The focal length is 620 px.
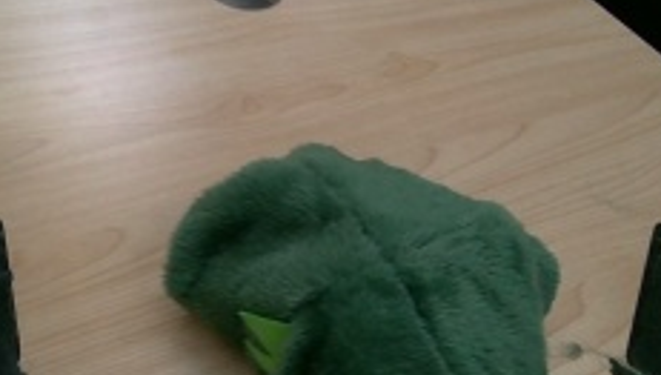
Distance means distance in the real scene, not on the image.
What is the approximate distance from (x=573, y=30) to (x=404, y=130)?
18.5cm

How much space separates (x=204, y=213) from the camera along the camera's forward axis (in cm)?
21.0

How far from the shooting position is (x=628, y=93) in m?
0.41

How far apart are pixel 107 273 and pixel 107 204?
1.42 inches

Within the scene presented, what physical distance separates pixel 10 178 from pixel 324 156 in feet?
0.47

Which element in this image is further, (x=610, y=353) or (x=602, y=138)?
(x=602, y=138)

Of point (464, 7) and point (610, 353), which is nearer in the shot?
point (610, 353)

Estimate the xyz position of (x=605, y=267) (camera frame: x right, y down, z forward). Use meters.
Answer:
(0.128, 0.038, 0.306)

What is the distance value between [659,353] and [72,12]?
34.7 cm

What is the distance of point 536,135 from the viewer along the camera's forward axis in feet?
1.20

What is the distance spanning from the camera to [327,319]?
0.18 m

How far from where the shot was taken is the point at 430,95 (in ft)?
1.21

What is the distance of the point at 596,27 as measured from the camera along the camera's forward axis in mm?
463

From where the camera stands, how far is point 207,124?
1.020 ft

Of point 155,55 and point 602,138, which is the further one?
point 602,138

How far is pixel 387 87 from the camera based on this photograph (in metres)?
0.36

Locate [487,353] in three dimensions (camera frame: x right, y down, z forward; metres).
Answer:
(0.044, 0.047, 0.179)

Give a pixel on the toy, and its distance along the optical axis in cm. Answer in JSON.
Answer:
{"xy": [382, 347], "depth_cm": 17.1}
